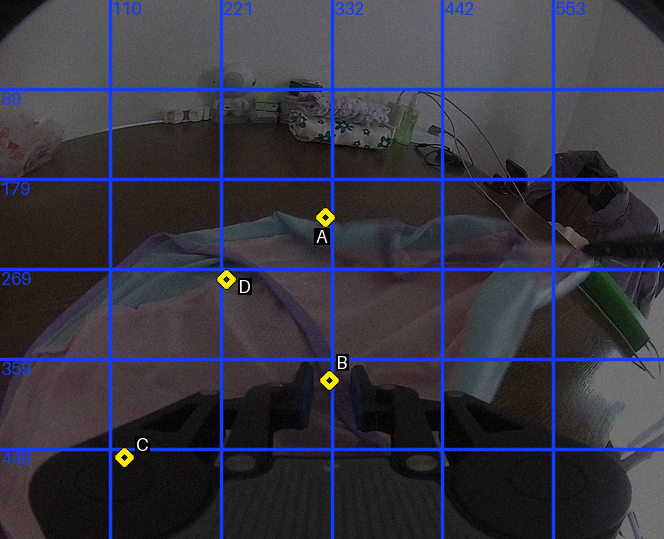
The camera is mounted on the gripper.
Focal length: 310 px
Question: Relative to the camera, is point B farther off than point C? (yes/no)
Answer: Yes.

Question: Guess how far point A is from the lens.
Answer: 30.6 cm.

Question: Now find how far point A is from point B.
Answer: 18.7 cm.

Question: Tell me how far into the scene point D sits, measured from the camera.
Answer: 20.9 cm.

